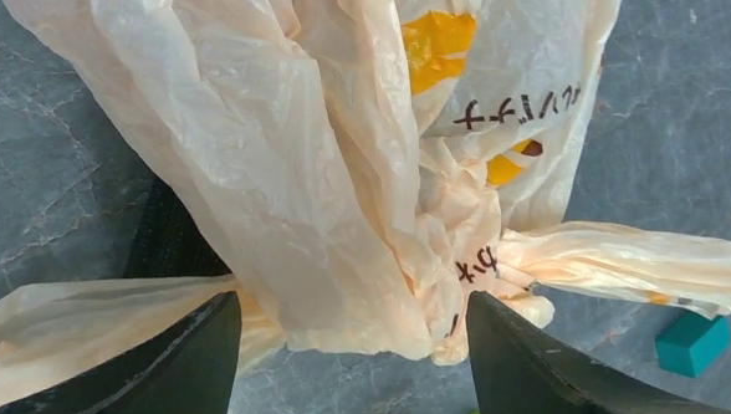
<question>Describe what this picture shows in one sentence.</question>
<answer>A crumpled, pale translucent plastic bag with yellow and dark printing lies on a dark grey, veined surface, with two black gripper fingers at the bottom edge and a teal block at the lower right.</answer>
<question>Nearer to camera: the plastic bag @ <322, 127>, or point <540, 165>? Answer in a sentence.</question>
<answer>The closer one is the plastic bag @ <322, 127>.</answer>
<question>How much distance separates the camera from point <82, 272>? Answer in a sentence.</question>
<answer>I'd say 7.8 inches.</answer>
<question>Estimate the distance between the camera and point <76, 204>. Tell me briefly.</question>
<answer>7.7 inches.</answer>
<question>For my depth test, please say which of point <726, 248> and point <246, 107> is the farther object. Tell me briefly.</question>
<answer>Farther: point <726, 248></answer>
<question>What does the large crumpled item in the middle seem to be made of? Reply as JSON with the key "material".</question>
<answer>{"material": "thin plastic"}</answer>
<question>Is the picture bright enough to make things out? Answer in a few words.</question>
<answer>Yes, it is well lit.</answer>
